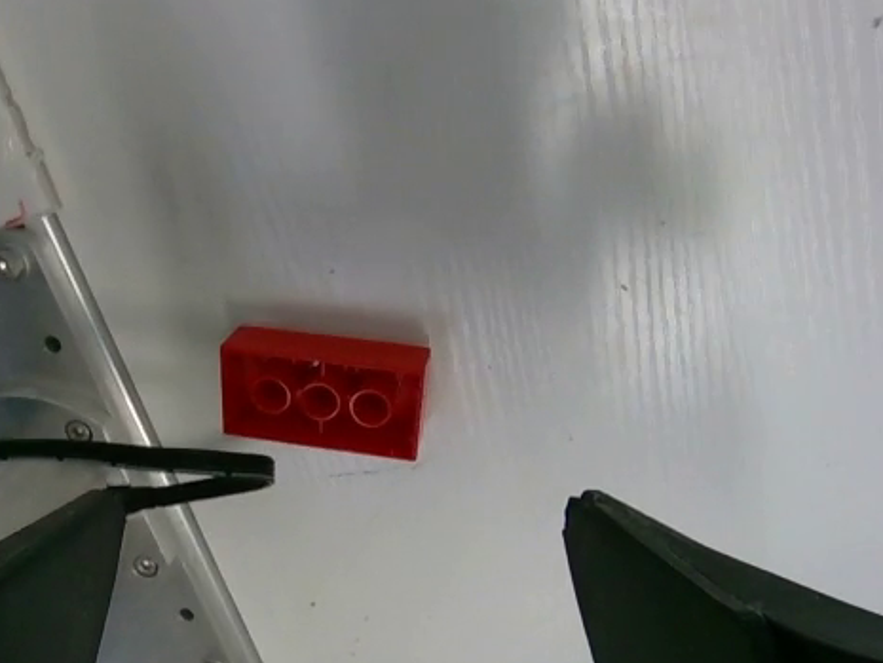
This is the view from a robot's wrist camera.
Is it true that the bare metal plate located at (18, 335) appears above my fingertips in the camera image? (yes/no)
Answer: yes
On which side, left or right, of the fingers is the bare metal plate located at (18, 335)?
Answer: left
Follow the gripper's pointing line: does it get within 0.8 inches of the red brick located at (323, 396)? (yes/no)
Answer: no
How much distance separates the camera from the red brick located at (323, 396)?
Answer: approx. 9.2 inches
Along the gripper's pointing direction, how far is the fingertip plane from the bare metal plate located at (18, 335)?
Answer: approx. 3.5 inches
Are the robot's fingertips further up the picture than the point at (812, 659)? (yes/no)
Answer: yes
